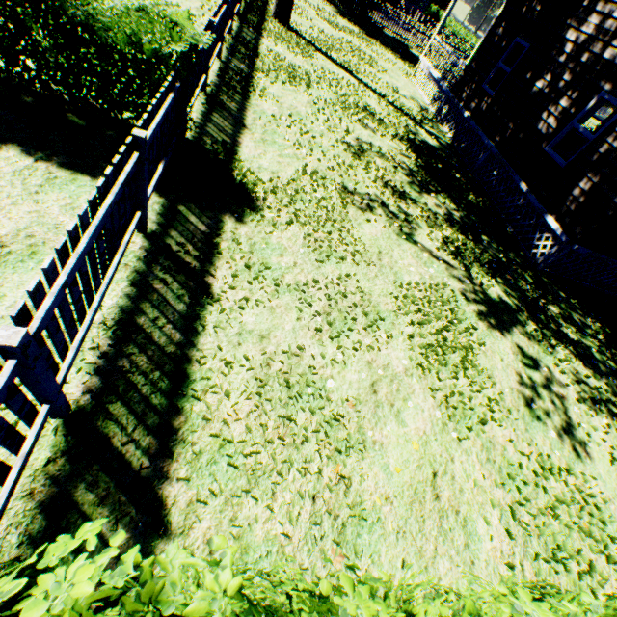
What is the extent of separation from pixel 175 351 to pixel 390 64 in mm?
21621

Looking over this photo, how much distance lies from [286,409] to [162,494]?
144 cm

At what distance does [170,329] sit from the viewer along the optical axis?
11.9 ft

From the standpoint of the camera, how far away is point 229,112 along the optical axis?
7242 mm

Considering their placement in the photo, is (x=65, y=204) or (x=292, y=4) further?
(x=292, y=4)

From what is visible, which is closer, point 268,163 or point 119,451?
point 119,451

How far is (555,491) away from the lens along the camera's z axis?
441cm

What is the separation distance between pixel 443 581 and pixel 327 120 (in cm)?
1044

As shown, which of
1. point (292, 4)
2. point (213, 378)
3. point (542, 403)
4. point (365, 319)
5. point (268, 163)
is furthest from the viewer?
point (292, 4)

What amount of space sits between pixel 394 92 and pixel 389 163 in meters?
8.08

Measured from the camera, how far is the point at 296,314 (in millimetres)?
4477

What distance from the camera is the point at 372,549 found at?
3.10 m

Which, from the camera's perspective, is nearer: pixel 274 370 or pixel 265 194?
pixel 274 370

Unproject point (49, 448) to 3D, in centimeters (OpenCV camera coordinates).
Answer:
(-220, 119, 262)

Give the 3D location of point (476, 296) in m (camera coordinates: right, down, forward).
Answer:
(3.64, -0.26, 6.67)

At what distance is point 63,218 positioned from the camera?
3941mm

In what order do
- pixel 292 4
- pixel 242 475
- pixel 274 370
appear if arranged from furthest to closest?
pixel 292 4 > pixel 274 370 > pixel 242 475

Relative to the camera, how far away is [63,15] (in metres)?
3.93

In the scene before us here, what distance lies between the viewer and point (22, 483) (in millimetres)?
2438

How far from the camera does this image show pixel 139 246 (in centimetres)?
413

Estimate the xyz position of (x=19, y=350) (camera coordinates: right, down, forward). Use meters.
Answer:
(-1.67, 0.24, 1.79)

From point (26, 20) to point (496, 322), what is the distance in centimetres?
885

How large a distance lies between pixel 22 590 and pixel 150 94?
18.9 ft
